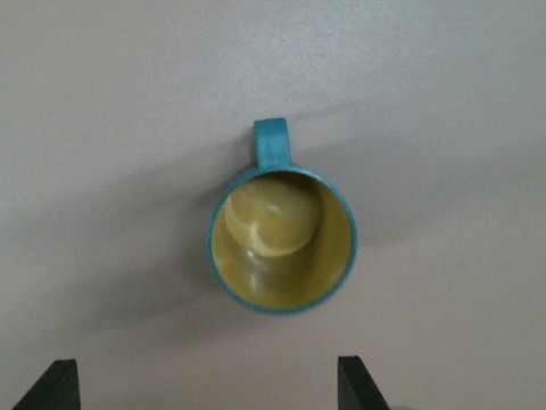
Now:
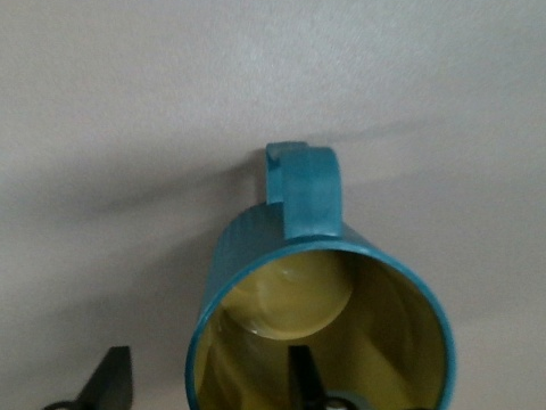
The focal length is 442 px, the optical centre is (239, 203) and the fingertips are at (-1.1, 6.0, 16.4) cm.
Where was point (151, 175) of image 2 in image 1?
[180, 147]
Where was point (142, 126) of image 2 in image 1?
[173, 116]
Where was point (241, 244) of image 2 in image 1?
[236, 180]
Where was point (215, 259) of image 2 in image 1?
[224, 195]
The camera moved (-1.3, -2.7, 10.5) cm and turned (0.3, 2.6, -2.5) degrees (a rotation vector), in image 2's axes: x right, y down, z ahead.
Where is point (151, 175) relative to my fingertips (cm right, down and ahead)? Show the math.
Same point in image 1: (180, 147)
Lens distortion: small
With the camera's turn undone = (180, 147) rotated by (-0.3, -2.6, 2.5) degrees = (162, 146)
Parallax in y = 146 - 175 = -29 px
Pixels from centre = 146 - 203 = -57 px
Depth = (focal length * move down - pixels from centre * move ahead) / parallax = (442 * (-2.7) - (-57) * 10.5) / (-29) = (-1193.4 - (-598.5)) / (-29) = -594.9 / (-29) = 20.5 cm
Right of the camera = (x - centre x) * depth / focal length = (151 - 239) * 20.5 / 442 = -4.1 cm
Down from the camera = (y - centre y) * depth / focal length = (175 - 203) * 20.5 / 442 = -1.3 cm
From the fingertips = (right, down, depth) - fingertips = (-4.1, -1.3, 20.5) - (-1.1, 6.0, 16.4) = (-3.0, -7.3, 4.1) cm
Between the fingers? no
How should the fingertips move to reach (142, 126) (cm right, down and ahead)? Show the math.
Same point in image 1: (173, 116)
Lens distortion: small
With the camera's turn undone = (173, 116) rotated by (-0.3, -2.6, 2.5) degrees = (156, 114)
Parallax in x = 156 - 142 = 14 px
Pixels from centre = 156 - 239 = -83 px
Depth = (focal length * move right - pixels from centre * move ahead) / parallax = (442 * (-1.3) - (-83) * 10.5) / 14 = (-574.6 - (-871.5)) / 14 = 296.9 / 14 = 21.2 cm
Right of the camera = (x - centre x) * depth / focal length = (142 - 239) * 21.2 / 442 = -4.7 cm
Down from the camera = (y - centre y) * depth / focal length = (126 - 203) * 21.2 / 442 = -3.7 cm
From the fingertips = (right, down, depth) - fingertips = (-4.7, -3.7, 21.2) - (-1.1, 6.0, 16.4) = (-3.6, -9.7, 4.8) cm
Between the fingers? no
